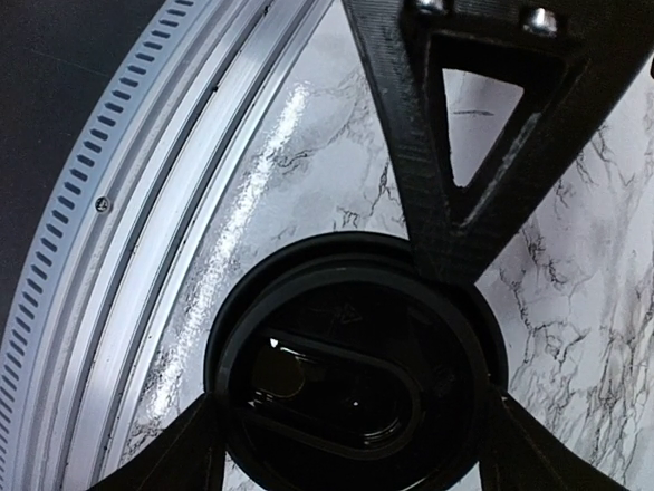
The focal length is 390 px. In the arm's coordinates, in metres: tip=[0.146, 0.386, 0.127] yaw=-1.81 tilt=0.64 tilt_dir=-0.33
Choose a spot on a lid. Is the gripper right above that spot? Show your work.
Lid: at (346, 368)
Where the gripper would land: (352, 416)
Error right in the picture ~ -0.002 m
Error up in the picture ~ 0.015 m
Picture right, in the arm's axes = (cos(yaw), sin(yaw)) = (cos(-1.81), sin(-1.81)) = (-0.237, -0.972)
Picture up, in the arm's axes = (-sin(yaw), cos(yaw)) = (0.972, -0.237)
Move = error right * picture right + error up * picture up = -0.002 * (-0.237, -0.972) + 0.015 * (0.972, -0.237) = (0.015, -0.002) m
Goal = tip + move = (0.146, 0.386) + (0.015, -0.002) = (0.161, 0.384) m
Length of the move = sqrt(0.015**2 + (-0.002)**2) = 0.015 m
Lined up (within 0.02 m)? 0.015 < 0.02, so yes
